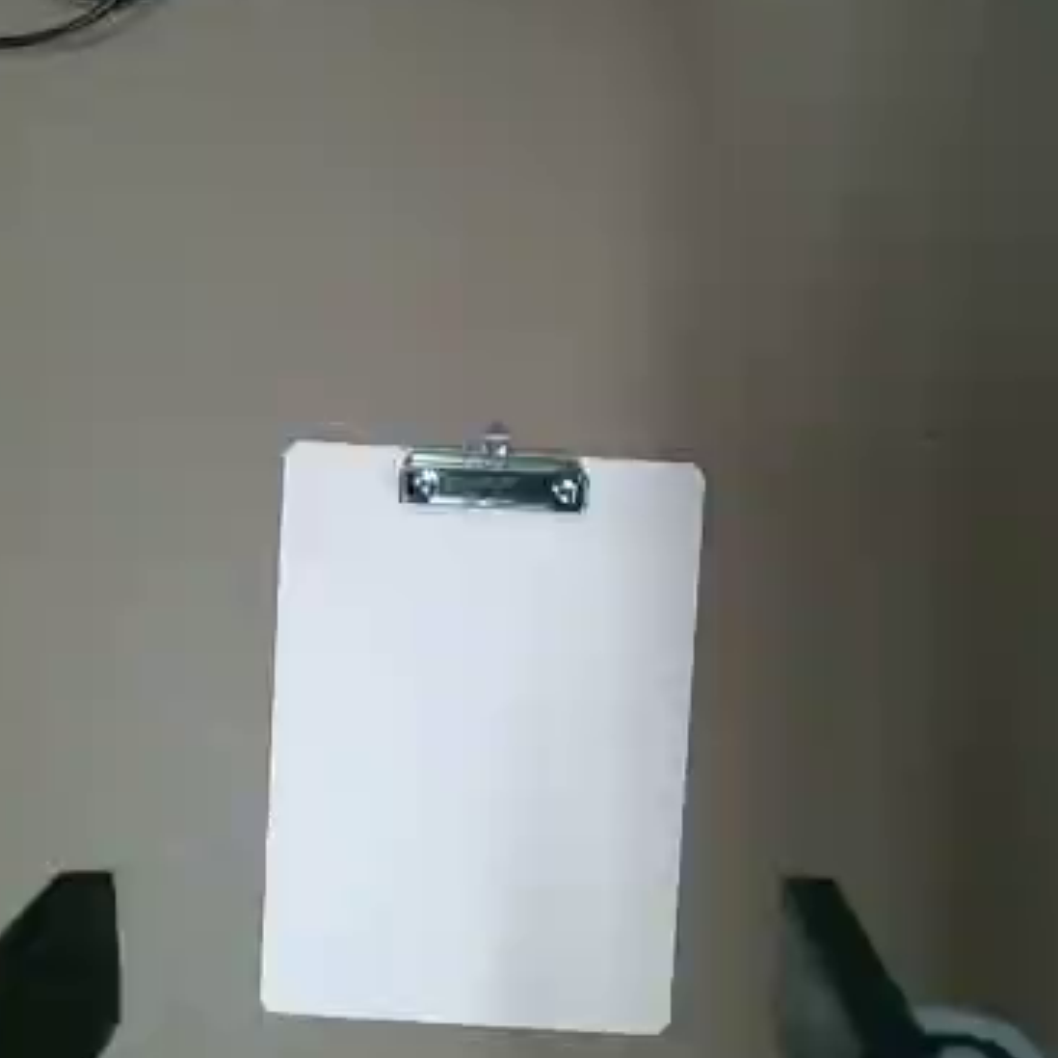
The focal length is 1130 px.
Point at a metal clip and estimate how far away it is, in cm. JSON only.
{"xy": [481, 472], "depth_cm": 59.8}
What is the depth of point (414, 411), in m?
0.599
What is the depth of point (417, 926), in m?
0.607
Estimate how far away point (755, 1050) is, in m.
0.608
